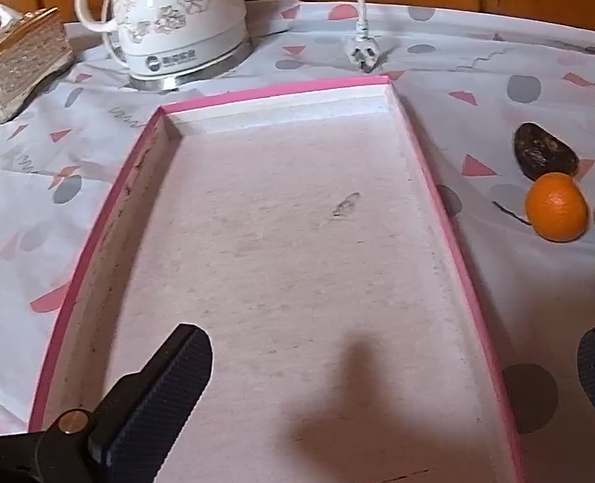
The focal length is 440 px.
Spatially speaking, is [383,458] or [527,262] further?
[527,262]

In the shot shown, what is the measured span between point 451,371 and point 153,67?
16.27 inches

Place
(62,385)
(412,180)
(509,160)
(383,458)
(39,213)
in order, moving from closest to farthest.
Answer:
(383,458)
(62,385)
(412,180)
(509,160)
(39,213)

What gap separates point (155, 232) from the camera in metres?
0.269

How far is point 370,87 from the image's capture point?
31.2cm

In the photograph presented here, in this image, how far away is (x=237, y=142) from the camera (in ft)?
1.080

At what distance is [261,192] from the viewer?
281 millimetres

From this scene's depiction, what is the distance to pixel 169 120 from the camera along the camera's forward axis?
1.114ft

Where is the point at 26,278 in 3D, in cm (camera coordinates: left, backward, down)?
(19.0, -26.4, 3.0)

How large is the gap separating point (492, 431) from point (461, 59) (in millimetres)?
374

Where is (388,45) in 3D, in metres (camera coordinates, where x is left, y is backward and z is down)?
(-0.096, -0.448, -0.218)

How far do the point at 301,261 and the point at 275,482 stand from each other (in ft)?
0.380

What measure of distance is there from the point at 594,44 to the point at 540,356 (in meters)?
0.424

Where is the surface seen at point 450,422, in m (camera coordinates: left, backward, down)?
(-0.058, -0.160, 0.075)

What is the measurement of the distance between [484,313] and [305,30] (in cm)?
42.1

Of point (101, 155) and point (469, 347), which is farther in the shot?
point (101, 155)

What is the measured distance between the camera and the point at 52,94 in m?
0.501

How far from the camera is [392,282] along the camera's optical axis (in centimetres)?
21.4

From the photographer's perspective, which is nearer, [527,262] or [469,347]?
[469,347]

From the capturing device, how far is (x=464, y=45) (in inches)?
16.36

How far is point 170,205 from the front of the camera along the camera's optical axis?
0.287 meters

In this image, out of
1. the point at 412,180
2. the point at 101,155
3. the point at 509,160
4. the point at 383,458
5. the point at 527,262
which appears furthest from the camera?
the point at 101,155

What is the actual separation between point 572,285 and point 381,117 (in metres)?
0.190
